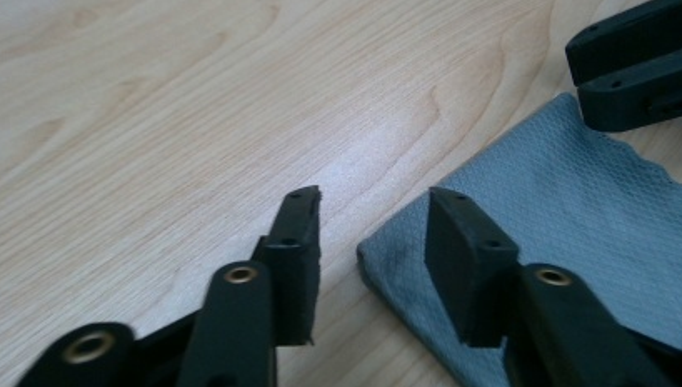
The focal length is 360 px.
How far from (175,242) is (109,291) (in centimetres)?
2.6

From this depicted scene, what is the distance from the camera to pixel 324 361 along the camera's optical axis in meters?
0.111

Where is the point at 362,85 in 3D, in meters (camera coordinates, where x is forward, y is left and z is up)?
(0.168, -0.010, 0.050)

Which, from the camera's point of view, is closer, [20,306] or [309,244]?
[309,244]

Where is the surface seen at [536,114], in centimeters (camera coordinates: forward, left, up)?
(15.4, -8.3, 3.4)

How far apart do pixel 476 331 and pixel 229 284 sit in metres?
0.051

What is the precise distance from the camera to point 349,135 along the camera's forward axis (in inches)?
6.05

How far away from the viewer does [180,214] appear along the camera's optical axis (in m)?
0.134

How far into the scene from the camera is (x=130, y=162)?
144mm

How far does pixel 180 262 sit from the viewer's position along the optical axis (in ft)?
0.410

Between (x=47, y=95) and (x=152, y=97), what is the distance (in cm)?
4.7

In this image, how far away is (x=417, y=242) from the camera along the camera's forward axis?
107mm

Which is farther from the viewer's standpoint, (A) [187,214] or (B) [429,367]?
(A) [187,214]

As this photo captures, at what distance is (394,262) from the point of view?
0.373 feet

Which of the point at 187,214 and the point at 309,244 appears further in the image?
the point at 187,214

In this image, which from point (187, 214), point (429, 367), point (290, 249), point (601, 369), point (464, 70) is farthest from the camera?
point (464, 70)

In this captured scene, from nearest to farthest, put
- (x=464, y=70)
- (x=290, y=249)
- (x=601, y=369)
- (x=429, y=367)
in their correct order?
(x=601, y=369) < (x=290, y=249) < (x=429, y=367) < (x=464, y=70)

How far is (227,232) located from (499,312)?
0.094m

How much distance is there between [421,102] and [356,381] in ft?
0.382

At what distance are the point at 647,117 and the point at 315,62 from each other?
0.134 metres

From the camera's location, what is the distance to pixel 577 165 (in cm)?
14.4

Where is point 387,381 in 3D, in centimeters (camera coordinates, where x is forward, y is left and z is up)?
(10.9, -1.4, -5.7)

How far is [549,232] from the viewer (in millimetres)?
117
